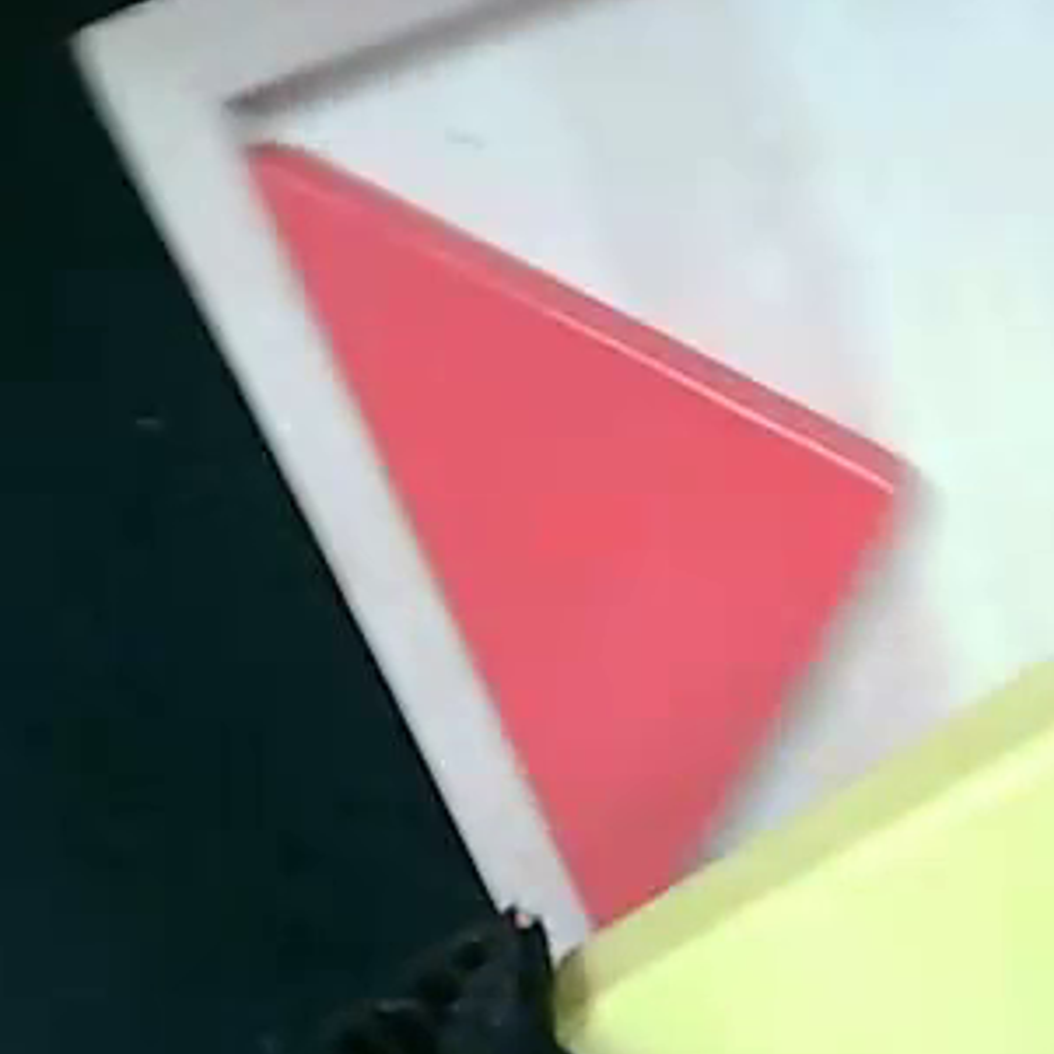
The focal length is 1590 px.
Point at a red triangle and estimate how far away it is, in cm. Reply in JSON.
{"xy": [569, 512], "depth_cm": 16.6}
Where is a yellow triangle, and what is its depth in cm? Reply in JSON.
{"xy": [1038, 1003], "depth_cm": 11.7}
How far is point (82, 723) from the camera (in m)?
0.19
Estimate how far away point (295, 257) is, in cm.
15.4
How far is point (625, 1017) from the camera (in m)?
0.12
